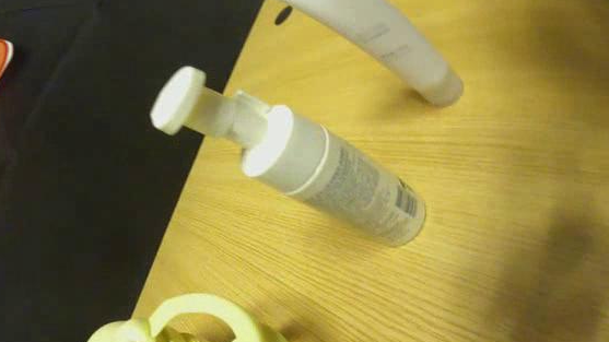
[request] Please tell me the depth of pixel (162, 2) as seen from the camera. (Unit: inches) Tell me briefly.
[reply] The depth of pixel (162, 2) is 21.2 inches.
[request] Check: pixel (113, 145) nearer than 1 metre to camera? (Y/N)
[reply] Y
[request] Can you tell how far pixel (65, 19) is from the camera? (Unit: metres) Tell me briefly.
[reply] Pixel (65, 19) lies at roughly 0.428 metres from the camera.
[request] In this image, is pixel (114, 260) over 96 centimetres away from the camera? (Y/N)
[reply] N
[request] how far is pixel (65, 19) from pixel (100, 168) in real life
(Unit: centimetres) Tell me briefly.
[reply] A string stretched from pixel (100, 168) to pixel (65, 19) would measure 30.6 centimetres.
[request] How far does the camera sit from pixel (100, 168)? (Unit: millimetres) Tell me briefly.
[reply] The depth of pixel (100, 168) is 504 millimetres.
